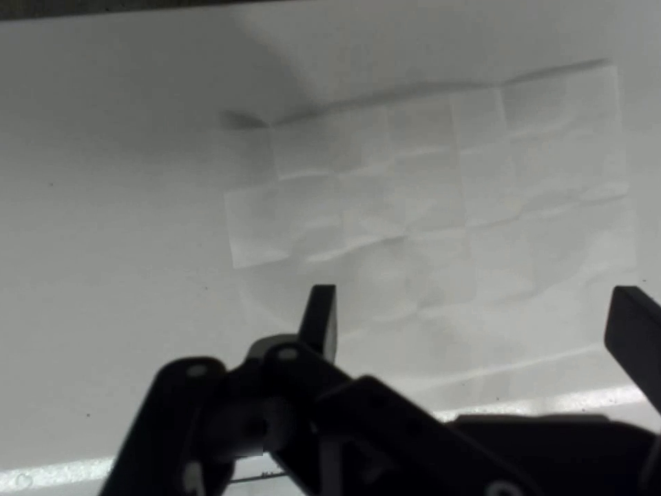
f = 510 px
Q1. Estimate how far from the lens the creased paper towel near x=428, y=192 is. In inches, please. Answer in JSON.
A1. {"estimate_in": 8.5}

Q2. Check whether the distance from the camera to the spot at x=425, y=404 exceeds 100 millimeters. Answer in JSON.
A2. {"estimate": true}

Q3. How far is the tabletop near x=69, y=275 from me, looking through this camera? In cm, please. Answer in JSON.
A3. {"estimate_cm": 22.2}

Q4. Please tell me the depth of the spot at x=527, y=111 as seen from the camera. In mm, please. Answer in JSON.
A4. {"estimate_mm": 212}

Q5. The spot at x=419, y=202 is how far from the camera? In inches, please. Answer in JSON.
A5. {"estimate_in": 8.6}

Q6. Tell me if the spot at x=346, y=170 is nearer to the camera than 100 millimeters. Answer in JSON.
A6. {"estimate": false}

